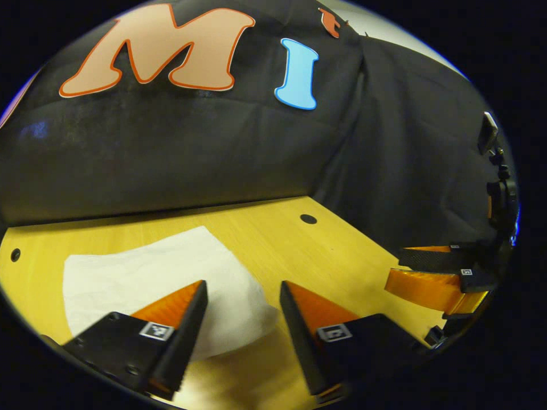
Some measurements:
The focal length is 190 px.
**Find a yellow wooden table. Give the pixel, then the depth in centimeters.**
(316, 250), 39.7 cm

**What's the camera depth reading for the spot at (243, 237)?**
Looking through the camera, the spot at (243, 237) is about 37.7 cm away.

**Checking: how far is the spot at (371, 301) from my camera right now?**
In this image, the depth of the spot at (371, 301) is roughly 28.0 cm.

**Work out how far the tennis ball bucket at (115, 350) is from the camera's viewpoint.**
I don't see the tennis ball bucket anywhere in the frame.

